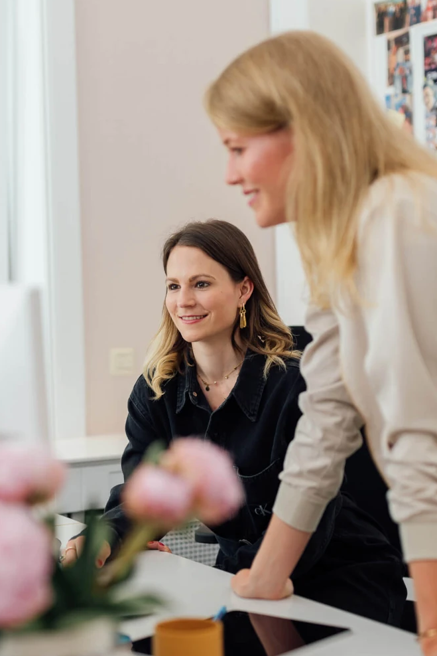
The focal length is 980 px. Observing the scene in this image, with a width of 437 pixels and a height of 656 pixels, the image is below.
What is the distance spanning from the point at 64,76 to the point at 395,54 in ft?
3.77

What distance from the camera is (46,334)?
3160 millimetres

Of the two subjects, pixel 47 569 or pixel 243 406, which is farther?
pixel 243 406

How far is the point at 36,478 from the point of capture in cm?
62

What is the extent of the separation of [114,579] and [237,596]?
796 mm

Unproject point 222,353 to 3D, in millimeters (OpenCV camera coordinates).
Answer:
(8, 54, 2070)

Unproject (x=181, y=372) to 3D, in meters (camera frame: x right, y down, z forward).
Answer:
(-0.08, 0.09, 2.04)

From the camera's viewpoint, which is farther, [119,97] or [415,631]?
[119,97]

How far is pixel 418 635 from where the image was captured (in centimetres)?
120

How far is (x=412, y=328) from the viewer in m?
1.09

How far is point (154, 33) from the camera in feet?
10.8

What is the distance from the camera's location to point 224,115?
1207mm

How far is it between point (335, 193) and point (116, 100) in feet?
7.16

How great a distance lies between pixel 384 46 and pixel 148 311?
4.10 feet

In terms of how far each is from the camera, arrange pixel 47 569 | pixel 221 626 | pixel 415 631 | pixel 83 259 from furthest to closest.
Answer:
pixel 83 259 > pixel 415 631 > pixel 221 626 > pixel 47 569

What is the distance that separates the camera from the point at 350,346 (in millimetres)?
1180

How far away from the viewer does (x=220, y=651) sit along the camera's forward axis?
1026mm

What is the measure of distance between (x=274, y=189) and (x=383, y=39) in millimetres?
2457

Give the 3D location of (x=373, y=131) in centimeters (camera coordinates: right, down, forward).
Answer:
(18, -23, 117)

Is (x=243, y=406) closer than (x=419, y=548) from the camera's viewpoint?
No

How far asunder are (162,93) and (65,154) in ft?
1.39

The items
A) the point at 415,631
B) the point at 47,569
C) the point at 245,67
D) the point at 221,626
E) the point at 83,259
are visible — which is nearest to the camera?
the point at 47,569

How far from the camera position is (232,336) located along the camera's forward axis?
211 cm
